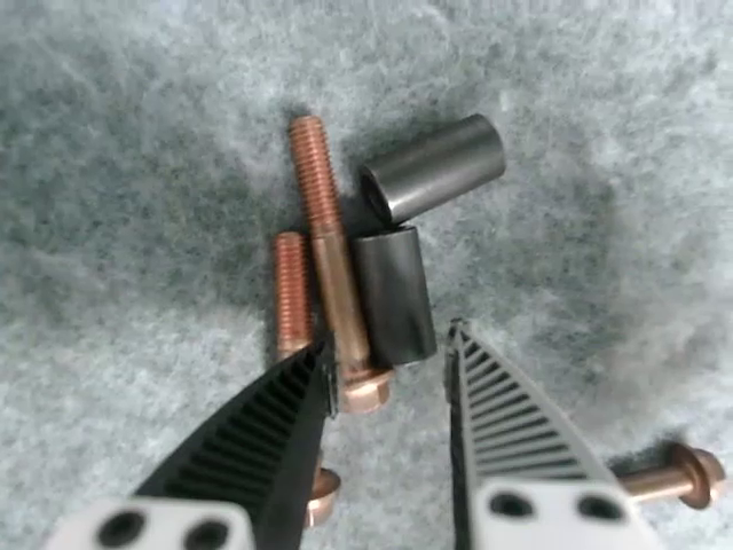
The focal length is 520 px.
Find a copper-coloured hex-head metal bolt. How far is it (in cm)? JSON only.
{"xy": [362, 383], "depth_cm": 12.9}
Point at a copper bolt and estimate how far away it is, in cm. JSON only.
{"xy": [291, 264], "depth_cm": 13.0}
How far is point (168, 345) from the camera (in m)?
0.129
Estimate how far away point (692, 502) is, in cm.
16.4
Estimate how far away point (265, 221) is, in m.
0.131
